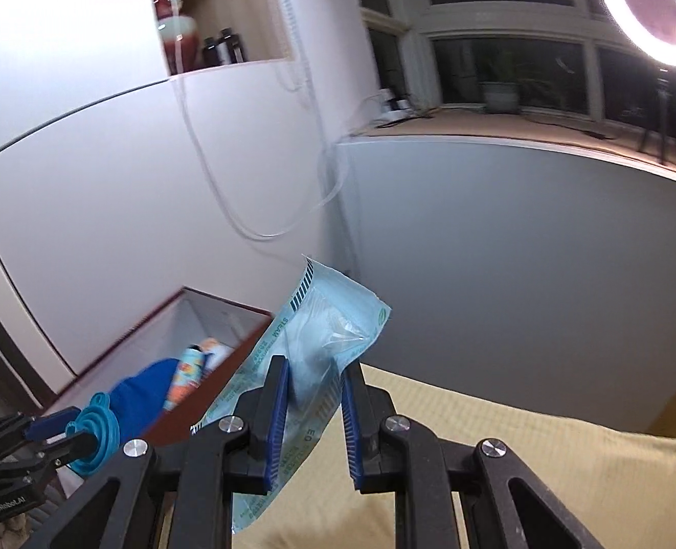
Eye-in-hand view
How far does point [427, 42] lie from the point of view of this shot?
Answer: 37.9 in
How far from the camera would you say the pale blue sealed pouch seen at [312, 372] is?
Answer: 4.8 in
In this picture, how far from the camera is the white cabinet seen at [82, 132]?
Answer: 10.2 in
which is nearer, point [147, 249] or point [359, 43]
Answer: point [147, 249]
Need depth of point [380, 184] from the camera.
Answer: 25.0 in
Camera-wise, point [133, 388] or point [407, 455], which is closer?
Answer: point [407, 455]
